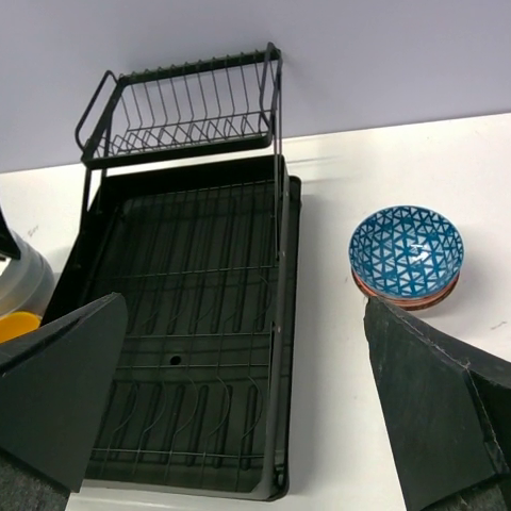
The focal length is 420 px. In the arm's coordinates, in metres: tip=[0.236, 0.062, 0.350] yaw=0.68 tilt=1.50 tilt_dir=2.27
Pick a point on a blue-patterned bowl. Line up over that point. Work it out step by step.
Blue-patterned bowl: pixel (406, 250)
Where the gripper would land: (341, 467)
Error right in the picture ≈ 0.104 m
Error up in the picture ≈ 0.224 m
Picture right, in the arm's axes = (cos(yaw), sin(yaw)) = (cos(0.68), sin(0.68)) = (0.778, 0.629)
Picture up, in the arm's axes = (-sin(yaw), cos(yaw)) = (-0.629, 0.778)
Move = error right × picture right + error up × picture up = 0.104 × (0.778, 0.629) + 0.224 × (-0.629, 0.778) = (-0.060, 0.240) m
Target = tip + move = (0.236, 0.062) + (-0.060, 0.240) = (0.176, 0.302) m
Distance to move = √((-0.060)² + 0.240²) = 0.247 m
Lined up already (within 0.02 m)? 0.247 ≥ 0.02, so no
